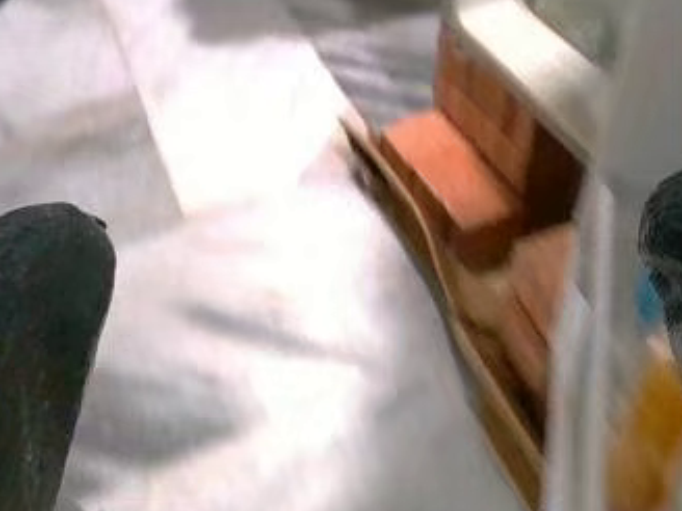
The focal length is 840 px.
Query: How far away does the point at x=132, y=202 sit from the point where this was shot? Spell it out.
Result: one hundred fifteen centimetres
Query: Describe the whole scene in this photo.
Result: A blurry close-up shows a wrinkled, pale sheet-like surface covering much of the view, with dark rounded gripper fingers at the left and right edges. On the right is an open cardboard-like container with reddish-brown blocky items inside. A pale, translucent vertical strip crosses the right side, with patches of orange-yellow and blue near the edge.
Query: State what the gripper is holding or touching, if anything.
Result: Nothing can be seen held between the gripper's dark fingers.
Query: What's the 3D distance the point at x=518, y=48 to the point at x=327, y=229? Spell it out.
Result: thirty-four centimetres
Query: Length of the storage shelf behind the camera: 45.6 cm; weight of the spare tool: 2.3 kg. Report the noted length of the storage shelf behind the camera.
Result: 45.6 cm
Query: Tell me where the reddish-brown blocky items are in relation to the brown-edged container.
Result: The reddish-brown blocky items are in the brown-edged container.
